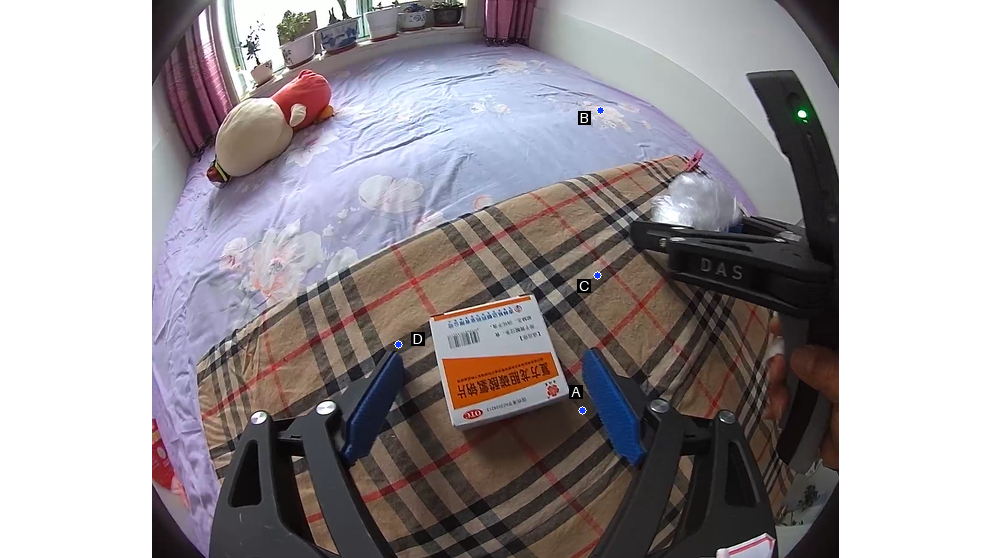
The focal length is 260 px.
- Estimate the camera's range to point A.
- 0.111 meters
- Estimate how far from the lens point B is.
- 0.809 meters
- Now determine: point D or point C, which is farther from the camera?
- point C
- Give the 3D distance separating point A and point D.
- 0.095 meters
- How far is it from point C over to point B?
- 1.004 meters
